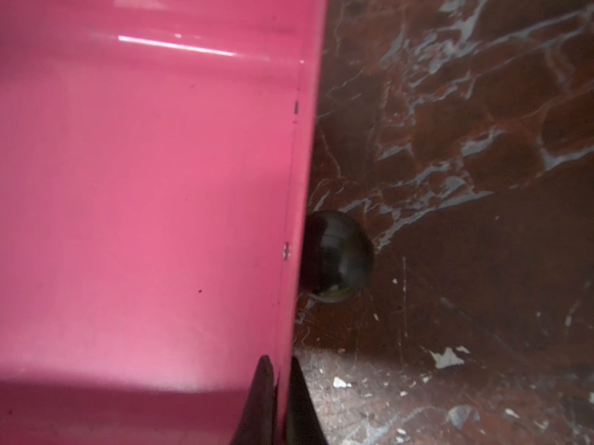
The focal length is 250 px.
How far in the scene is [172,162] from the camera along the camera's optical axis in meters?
0.118

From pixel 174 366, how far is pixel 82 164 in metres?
0.101

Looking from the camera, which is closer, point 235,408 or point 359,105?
point 235,408

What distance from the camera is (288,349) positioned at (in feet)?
0.239

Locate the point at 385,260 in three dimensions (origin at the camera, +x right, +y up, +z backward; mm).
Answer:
(42, -17, -127)

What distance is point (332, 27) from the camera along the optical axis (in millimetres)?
139

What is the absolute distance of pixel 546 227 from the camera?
0.116m

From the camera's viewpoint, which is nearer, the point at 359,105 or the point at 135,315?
the point at 135,315

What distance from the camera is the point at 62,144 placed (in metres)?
0.114

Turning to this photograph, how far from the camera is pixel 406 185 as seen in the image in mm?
127

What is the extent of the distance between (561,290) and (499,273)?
0.073 ft

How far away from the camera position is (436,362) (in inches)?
4.75

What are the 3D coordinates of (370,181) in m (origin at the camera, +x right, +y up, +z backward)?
(0.036, 0.019, -0.130)

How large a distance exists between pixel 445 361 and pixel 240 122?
0.466 ft

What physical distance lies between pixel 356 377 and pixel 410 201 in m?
0.085

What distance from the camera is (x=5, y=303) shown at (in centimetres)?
10.6
